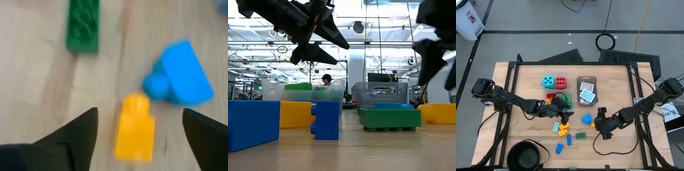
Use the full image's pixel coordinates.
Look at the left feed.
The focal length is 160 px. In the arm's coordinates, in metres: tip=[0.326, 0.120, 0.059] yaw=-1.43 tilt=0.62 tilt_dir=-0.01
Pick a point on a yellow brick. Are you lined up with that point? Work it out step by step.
Yellow brick: pixel (135, 126)
Spot straight below the gripper: (137, 116)
Error right in the picture ≈ -0.002 m
Error up in the picture ≈ -0.008 m
Picture right, in the arm's axes = (cos(yaw), sin(yaw)) = (cos(-1.43), sin(-1.43)) = (0.140, -0.990)
Picture up, in the arm's axes = (-sin(yaw), cos(yaw)) = (0.990, 0.140)
Move = error right · picture right + error up · picture up = -0.002 · (0.140, -0.990) + (-0.008) · (0.990, 0.140) = (-0.008, 0.001) m
Target = tip + move = (0.326, 0.120) + (-0.008, 0.001) = (0.318, 0.121) m
Length of the move = √((-0.008)² + 0.001²) = 0.008 m
Lined up (within 0.02 m)? 0.008 < 0.02, so yes
